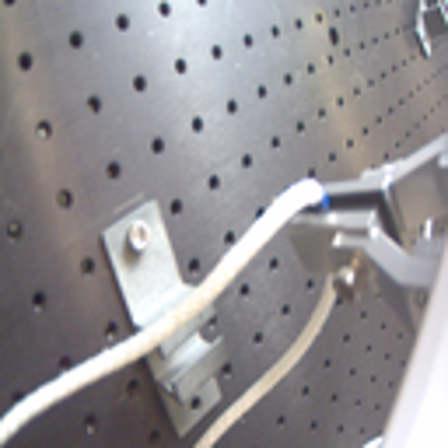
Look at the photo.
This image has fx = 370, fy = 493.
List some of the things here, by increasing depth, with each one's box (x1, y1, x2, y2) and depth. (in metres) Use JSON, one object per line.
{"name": "metal bolt", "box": [126, 220, 150, 252], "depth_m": 0.165}
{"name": "silver metal bracket", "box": [102, 203, 228, 438], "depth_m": 0.165}

